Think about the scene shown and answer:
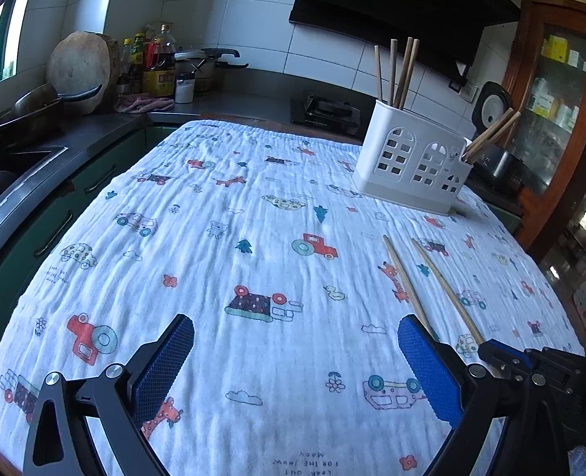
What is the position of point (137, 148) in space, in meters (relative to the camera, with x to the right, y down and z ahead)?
(-0.456, -0.264, 0.616)

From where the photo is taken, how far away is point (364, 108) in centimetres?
106.9

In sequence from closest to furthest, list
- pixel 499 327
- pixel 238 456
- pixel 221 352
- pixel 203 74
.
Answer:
pixel 238 456, pixel 221 352, pixel 499 327, pixel 203 74

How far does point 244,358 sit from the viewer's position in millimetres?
151

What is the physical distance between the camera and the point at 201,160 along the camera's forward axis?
0.362m

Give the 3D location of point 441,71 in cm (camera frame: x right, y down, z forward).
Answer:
(70.8, -80.7, 87.3)

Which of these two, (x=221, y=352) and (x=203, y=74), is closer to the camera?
(x=221, y=352)

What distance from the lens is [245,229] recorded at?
0.830 feet

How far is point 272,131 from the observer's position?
1.827ft

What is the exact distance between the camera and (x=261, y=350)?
0.518 ft

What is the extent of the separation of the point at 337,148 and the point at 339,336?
452mm

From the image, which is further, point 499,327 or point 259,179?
point 259,179

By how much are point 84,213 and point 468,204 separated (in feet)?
2.350

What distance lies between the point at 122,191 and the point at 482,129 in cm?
144.2

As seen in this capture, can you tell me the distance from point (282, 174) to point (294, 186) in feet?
0.123

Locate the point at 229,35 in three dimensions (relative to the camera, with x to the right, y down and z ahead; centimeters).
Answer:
(-28.9, -91.2, 85.2)

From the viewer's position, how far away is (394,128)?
310 mm

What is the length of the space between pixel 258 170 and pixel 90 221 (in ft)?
0.791

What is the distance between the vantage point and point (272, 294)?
7.75 inches

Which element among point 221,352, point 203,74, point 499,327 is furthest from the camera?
point 203,74

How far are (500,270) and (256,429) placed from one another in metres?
0.403

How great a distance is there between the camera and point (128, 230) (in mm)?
211

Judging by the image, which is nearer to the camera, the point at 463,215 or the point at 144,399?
the point at 144,399
